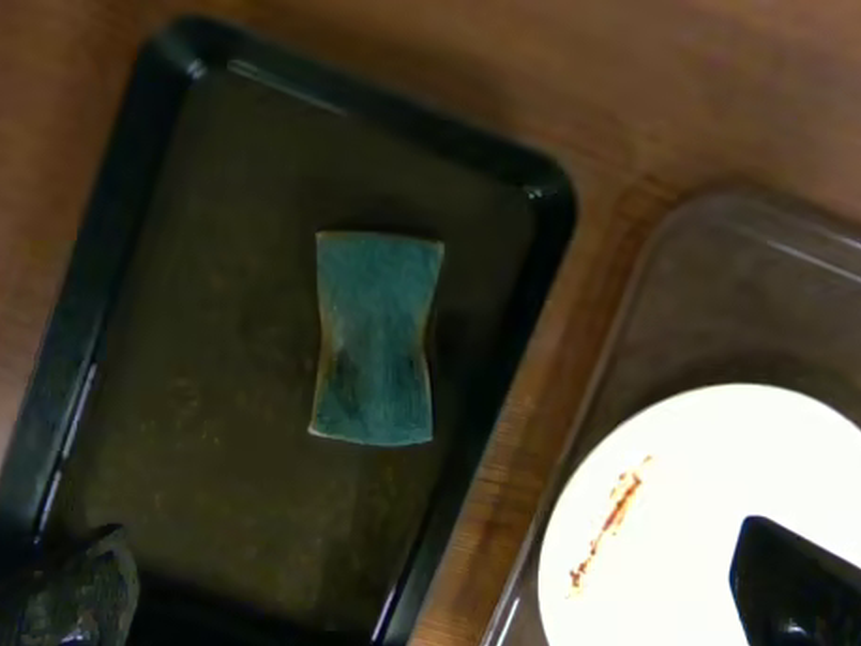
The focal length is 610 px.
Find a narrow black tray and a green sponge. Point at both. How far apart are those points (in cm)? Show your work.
Narrow black tray: pixel (289, 524), depth ≈ 29.8 cm
Green sponge: pixel (376, 269), depth ≈ 26.0 cm
Offset in the image plane ≈ 12.9 cm
Depth offset = 29.8 - 26.0 = 3.8 cm
Straight-line distance = √(offset in the image plane² + depth offset²) = √(12.9² + 3.8²) = 13.4 cm
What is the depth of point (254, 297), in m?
0.286
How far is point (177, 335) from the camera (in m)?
0.285
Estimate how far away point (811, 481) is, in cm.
31.5
